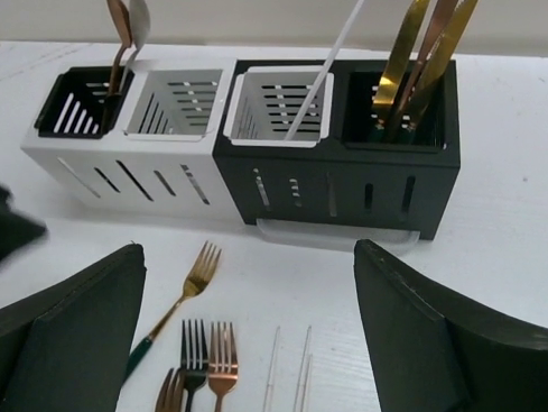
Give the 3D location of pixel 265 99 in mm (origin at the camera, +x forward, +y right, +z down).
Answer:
(414, -9, -100)

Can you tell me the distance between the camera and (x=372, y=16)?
0.523 metres

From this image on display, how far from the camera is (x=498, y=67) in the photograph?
510 mm

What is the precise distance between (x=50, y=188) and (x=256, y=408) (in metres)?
0.355

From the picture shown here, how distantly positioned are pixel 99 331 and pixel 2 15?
716mm

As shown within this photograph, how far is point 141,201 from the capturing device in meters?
0.457

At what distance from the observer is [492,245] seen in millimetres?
413

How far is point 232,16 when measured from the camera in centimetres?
56.2

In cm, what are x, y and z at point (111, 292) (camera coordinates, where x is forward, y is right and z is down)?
(11.6, -4.3, 2.3)

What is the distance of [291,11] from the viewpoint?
1.766 ft

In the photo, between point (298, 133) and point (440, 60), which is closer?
point (440, 60)

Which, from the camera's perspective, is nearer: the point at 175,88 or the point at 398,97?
the point at 398,97

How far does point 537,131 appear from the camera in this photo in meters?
0.463

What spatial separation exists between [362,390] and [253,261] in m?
0.153

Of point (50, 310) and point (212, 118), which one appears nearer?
point (50, 310)

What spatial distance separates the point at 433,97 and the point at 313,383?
0.853ft

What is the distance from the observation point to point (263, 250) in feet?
1.465
